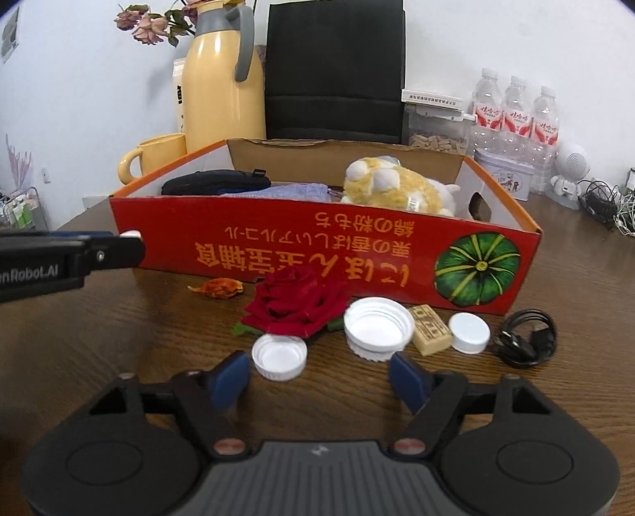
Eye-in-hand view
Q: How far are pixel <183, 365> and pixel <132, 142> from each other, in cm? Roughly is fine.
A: 93 centimetres
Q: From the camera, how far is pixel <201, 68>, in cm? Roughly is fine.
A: Pixel <201, 68> sits about 38 centimetres away.
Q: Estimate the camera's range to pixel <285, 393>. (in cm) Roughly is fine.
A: Maybe 15 centimetres.
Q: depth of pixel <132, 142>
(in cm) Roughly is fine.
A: 80 centimetres, roughly.
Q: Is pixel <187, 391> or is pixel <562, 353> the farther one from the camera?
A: That would be pixel <562, 353>.
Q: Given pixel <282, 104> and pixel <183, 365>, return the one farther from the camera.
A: Pixel <282, 104> is the farther one.
